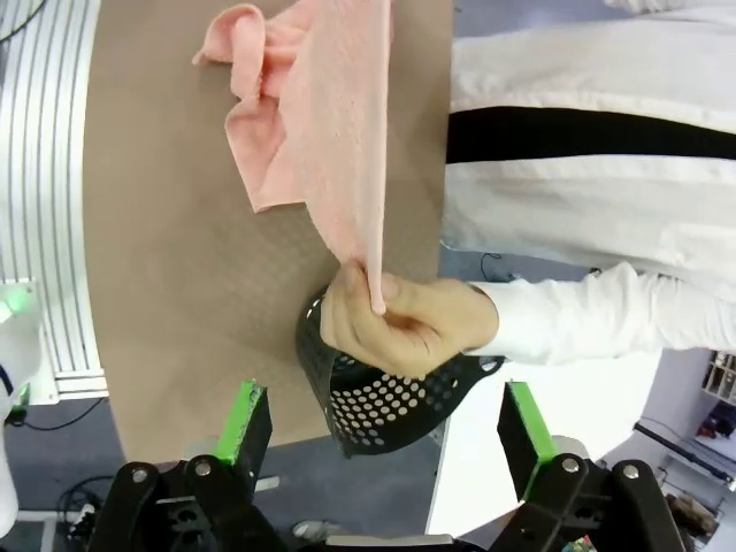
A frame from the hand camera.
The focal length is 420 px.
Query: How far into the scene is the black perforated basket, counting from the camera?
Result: 66.8cm
